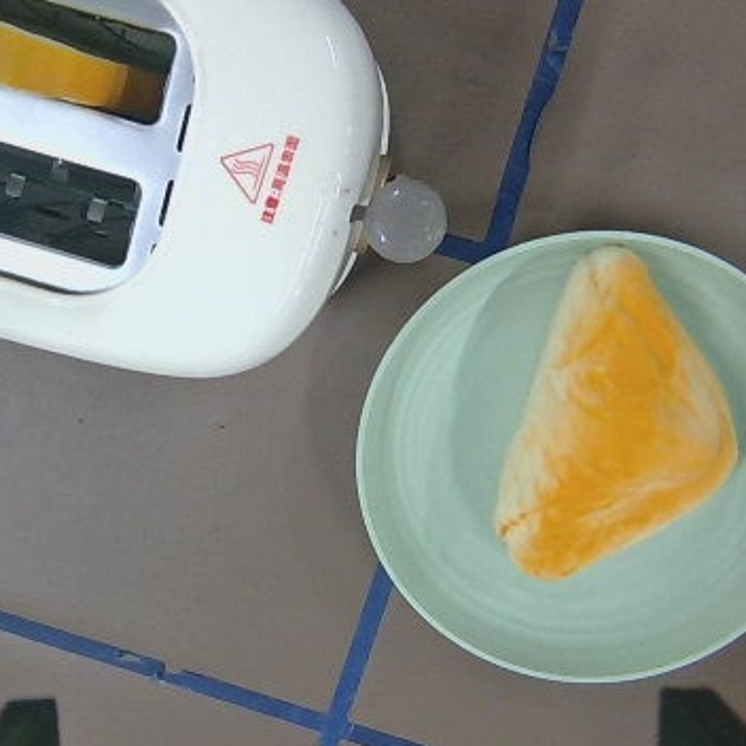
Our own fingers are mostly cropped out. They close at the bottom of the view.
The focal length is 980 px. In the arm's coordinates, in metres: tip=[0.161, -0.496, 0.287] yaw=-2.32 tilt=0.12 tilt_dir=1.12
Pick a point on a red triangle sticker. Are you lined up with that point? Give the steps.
Red triangle sticker: at (244, 166)
Spot straight below the gripper: (380, 414)
Error right in the picture ≈ -0.036 m
Error up in the picture ≈ 0.098 m
Picture right, in the arm's axes = (cos(yaw), sin(yaw)) = (cos(-2.32), sin(-2.32)) = (-0.681, -0.732)
Picture up, in the arm's axes = (-sin(yaw), cos(yaw)) = (0.732, -0.681)
Move = error right × picture right + error up × picture up = -0.036 × (-0.681, -0.732) + 0.098 × (0.732, -0.681) = (0.096, -0.040) m
Target = tip + move = (0.161, -0.496) + (0.096, -0.040) = (0.257, -0.536) m
Length of the move = √(0.096² + (-0.040)²) = 0.104 m
Lined up (within 0.02 m)? 0.104 ≥ 0.02, so no
